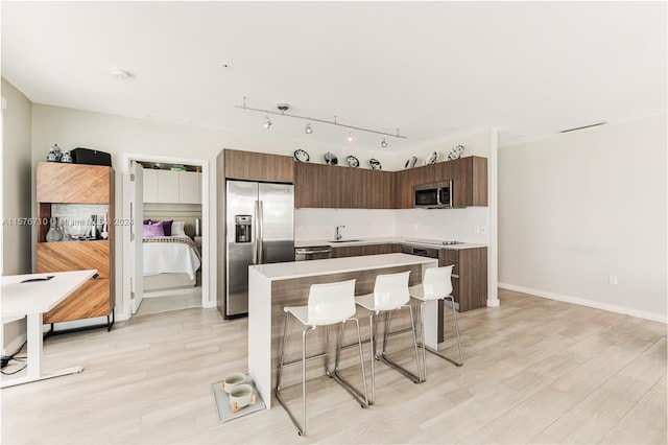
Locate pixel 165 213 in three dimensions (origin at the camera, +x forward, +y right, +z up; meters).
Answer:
(7.28, -3.97, 0.21)

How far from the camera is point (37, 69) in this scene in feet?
9.11

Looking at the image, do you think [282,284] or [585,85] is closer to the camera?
[282,284]

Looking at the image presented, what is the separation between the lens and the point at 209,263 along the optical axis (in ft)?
14.9

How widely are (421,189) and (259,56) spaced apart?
12.0 ft

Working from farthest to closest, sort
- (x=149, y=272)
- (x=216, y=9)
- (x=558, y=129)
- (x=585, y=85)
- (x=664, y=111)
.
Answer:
(x=149, y=272) > (x=558, y=129) > (x=664, y=111) > (x=585, y=85) > (x=216, y=9)

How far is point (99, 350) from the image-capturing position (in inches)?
123

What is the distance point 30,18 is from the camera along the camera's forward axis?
2.06 m

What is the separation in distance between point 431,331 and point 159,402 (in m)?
2.46

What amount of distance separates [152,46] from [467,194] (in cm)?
416

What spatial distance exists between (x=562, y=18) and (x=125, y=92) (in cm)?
392

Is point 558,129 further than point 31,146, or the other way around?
point 558,129

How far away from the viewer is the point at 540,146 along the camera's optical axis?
5.16m

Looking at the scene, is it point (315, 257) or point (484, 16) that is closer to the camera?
point (484, 16)

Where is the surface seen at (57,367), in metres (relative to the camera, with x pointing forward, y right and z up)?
(2.76, -2.47, -1.29)

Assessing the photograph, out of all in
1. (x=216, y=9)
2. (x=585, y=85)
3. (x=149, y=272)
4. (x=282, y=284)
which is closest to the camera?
(x=216, y=9)

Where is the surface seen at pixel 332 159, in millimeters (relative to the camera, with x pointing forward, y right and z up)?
(5586, -28, 1143)

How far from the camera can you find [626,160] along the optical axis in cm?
422

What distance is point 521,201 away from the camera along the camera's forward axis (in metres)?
5.48

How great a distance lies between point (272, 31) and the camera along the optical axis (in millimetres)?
2225

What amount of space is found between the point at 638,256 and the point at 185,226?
8348 mm

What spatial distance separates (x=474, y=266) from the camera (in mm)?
4512

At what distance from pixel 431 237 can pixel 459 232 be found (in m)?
0.65
